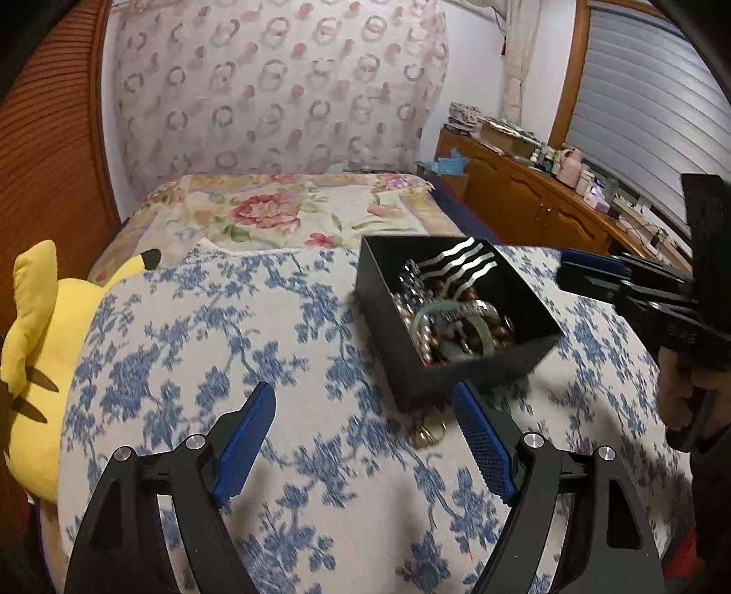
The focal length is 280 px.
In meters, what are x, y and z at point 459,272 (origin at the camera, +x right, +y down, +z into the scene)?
(0.083, -0.034, 0.238)

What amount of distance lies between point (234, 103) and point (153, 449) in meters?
1.952

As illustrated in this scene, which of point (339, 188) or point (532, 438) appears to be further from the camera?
point (339, 188)

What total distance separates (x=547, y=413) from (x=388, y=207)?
3.288 feet

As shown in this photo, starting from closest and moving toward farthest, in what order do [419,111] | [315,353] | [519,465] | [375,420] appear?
[519,465] < [375,420] < [315,353] < [419,111]

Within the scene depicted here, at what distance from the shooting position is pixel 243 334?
0.679ft

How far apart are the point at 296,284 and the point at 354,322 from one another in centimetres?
6.9

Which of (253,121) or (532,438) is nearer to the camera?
(532,438)

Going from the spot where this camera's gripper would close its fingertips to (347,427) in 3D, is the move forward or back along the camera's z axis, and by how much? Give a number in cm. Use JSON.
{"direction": "forward", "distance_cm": 3.8}

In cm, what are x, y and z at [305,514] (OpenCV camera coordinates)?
(-3.3, 11.4, 12.5)

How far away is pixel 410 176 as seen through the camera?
52.77 inches

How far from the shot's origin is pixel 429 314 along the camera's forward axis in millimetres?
216

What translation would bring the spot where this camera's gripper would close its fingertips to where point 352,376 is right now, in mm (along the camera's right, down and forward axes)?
(-9, 12, 66)

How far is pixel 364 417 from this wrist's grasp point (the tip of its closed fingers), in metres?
0.056

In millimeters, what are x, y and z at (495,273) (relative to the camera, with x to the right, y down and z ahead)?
(123, -36, 245)

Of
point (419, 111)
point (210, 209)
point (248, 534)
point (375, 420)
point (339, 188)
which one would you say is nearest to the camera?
point (248, 534)

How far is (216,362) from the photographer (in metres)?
0.185

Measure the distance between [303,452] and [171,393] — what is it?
0.105m

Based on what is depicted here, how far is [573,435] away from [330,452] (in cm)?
20.1

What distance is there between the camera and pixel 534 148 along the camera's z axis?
1358 millimetres

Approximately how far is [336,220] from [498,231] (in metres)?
1.154

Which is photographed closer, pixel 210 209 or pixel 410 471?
pixel 410 471

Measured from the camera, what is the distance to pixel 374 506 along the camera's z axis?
134 millimetres

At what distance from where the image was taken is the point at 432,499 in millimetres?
140

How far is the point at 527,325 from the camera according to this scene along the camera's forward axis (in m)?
0.209

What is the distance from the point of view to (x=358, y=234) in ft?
2.880

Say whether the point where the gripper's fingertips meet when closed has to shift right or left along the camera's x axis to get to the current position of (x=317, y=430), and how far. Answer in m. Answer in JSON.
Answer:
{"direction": "left", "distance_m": 0.030}
